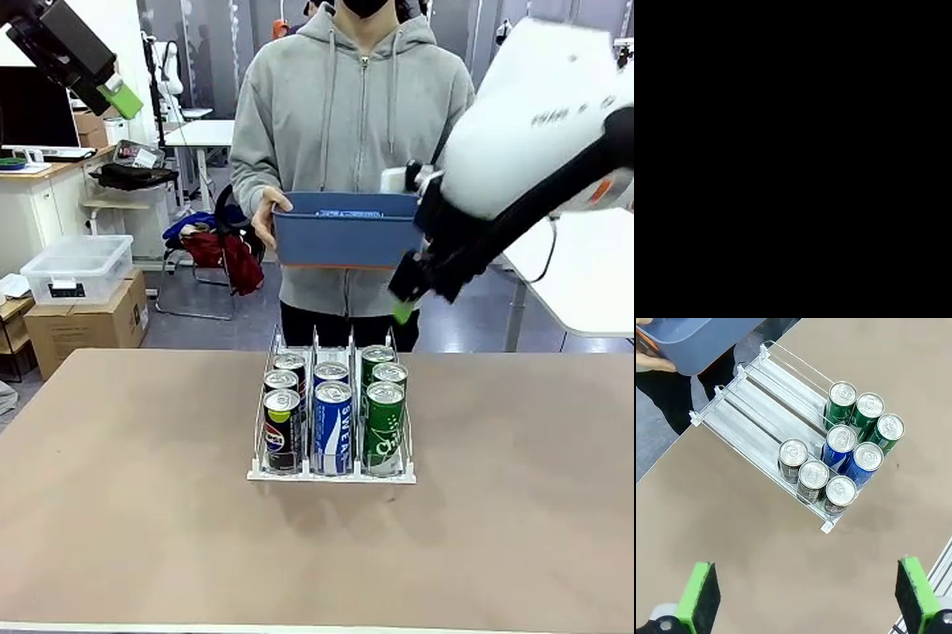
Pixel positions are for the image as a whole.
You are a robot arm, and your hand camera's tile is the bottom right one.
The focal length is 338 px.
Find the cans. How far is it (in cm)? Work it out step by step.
Position in the image: (839, 454)
Edges: (826, 438), (850, 453)
Size in the image = √((850 - 826)² + (453 - 438)²) = 28 px
Real size ≈ 4.7 cm
Depth = focal length · real size / size in the image = 338 · 4.7 / 28 = 56.7 cm
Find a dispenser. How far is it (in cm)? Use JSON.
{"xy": [755, 398], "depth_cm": 73.3}
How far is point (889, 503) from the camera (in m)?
0.683
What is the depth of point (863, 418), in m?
0.593
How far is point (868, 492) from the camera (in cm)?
68.7
